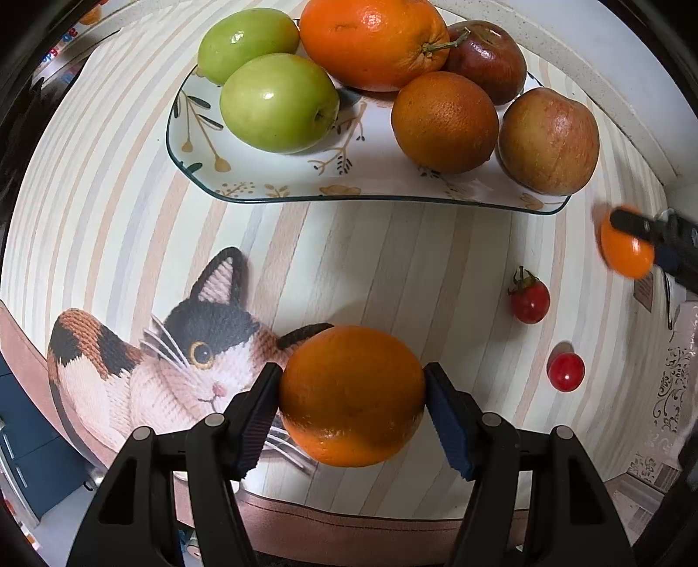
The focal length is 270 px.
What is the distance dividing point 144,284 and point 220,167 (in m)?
0.088

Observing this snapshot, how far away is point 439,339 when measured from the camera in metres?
0.145

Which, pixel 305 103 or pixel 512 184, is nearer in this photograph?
pixel 305 103

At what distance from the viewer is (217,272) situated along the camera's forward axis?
0.449 ft

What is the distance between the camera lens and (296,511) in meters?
0.138

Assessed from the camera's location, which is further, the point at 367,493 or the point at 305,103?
the point at 367,493

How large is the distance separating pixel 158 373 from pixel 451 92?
22.2cm

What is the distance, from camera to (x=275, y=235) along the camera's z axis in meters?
0.139

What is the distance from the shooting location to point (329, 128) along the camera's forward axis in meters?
0.114

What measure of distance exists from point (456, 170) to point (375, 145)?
50 mm

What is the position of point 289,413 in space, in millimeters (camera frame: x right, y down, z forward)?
(-24, 46, 95)

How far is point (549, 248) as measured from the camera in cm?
15.1

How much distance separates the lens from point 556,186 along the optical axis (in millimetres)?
106

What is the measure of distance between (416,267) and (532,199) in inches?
3.40

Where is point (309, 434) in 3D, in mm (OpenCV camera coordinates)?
(-16, 52, 91)

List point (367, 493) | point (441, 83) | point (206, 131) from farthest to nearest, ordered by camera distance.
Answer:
point (367, 493) > point (206, 131) > point (441, 83)

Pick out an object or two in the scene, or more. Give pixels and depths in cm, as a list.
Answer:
- striped mat (393,262): 14.3 cm
- plate (306,194): 11.2 cm

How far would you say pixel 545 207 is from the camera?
0.124 m
